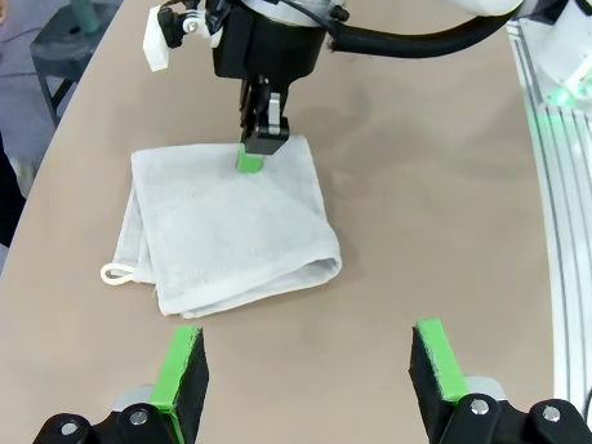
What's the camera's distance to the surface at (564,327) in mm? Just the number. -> 576
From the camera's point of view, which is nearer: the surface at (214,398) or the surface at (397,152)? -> surface at (214,398)
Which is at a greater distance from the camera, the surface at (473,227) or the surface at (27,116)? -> surface at (27,116)
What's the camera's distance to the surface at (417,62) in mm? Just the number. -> 593
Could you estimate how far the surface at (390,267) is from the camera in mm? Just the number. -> 464
